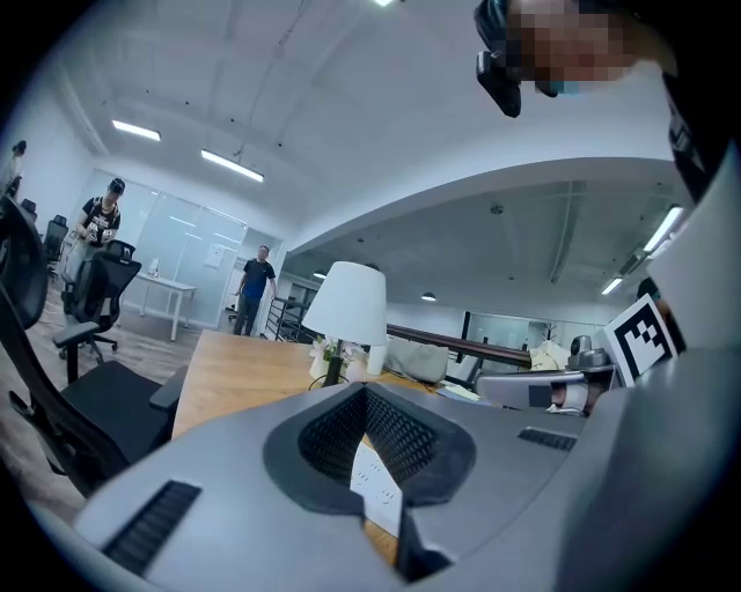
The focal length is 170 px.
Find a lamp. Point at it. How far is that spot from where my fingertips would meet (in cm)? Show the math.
Where the fingertips would meet: pixel (380, 376), depth ≈ 11.0 cm
Lamp: pixel (349, 306), depth ≈ 36.1 cm
Forward = object depth − fingertip depth = 36.1 − 11.0 = 25.1 cm
Right of the fingertips ≈ -4.8 cm
Down from the fingertips ≈ -3.1 cm
Total distance = √(forward² + right² + down²) = √(25.1² + (-4.8)² + (-3.1)²) = 25.7 cm
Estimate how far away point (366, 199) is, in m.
2.021
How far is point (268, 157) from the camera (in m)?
2.728
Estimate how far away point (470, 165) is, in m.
1.055
